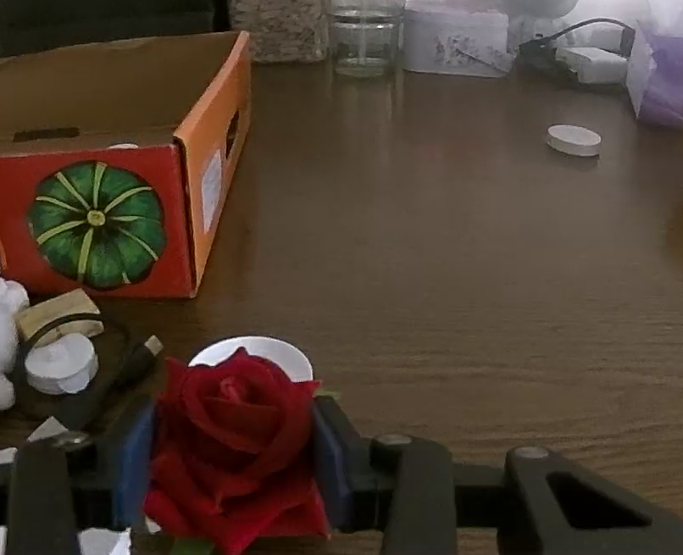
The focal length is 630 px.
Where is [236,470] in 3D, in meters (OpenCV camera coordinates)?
(-0.021, 0.040, 0.124)

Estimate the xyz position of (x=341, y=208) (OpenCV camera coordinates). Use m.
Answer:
(0.000, -0.037, 0.342)

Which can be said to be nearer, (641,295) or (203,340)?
(203,340)

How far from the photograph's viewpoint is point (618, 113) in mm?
508

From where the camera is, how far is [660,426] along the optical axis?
205 millimetres

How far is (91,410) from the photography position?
0.656ft

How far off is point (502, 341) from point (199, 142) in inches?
5.91

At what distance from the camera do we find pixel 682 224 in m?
0.33

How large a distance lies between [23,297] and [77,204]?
1.93 inches

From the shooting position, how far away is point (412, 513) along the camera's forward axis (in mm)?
76

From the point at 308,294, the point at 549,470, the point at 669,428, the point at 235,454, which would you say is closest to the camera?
the point at 549,470

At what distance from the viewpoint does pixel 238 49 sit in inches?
14.34

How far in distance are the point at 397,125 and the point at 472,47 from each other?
183 millimetres

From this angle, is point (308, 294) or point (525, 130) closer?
point (308, 294)

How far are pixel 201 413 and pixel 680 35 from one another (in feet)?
1.77

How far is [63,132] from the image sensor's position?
1.459ft

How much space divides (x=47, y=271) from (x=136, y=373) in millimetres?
74

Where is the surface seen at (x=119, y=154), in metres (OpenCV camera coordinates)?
(-0.084, -0.047, 0.226)

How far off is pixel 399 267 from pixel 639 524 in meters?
0.22

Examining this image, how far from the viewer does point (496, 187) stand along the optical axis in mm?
369

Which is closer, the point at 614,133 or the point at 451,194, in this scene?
the point at 451,194

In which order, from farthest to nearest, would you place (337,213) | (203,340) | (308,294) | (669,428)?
1. (337,213)
2. (308,294)
3. (203,340)
4. (669,428)

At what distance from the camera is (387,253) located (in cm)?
30.3
